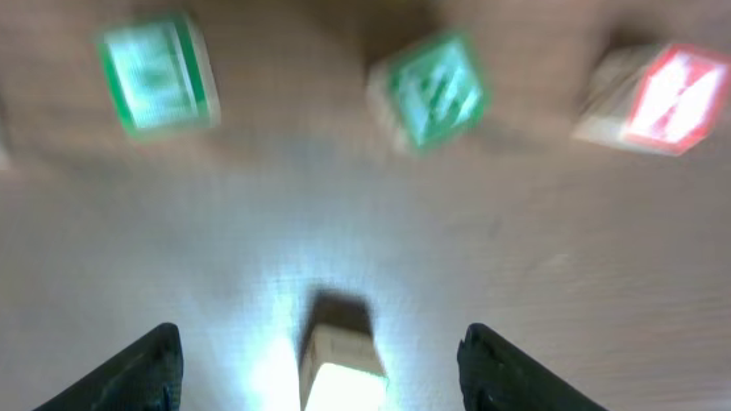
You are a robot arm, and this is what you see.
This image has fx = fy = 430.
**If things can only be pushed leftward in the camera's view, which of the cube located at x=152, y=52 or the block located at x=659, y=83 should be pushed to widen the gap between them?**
the cube

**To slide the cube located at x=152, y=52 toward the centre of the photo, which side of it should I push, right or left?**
left

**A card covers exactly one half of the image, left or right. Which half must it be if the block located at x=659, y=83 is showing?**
left

